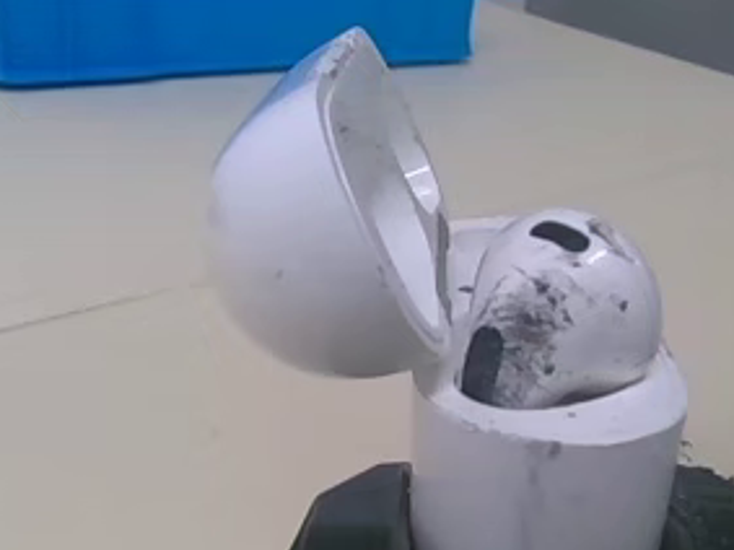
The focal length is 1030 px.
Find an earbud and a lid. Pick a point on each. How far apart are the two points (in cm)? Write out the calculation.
Earbud: at (569, 302), depth ≈ 7.0 cm
Lid: at (325, 229), depth ≈ 6.6 cm
Offset across the image ≈ 1.7 cm
Depth offset = 7.0 − 6.6 = 0.4 cm
Total distance = √(offset across the image² + depth offset²) = √(1.7² + 0.4²) = 1.7 cm
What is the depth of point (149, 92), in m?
0.494
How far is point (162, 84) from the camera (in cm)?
50.6
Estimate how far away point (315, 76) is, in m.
0.071
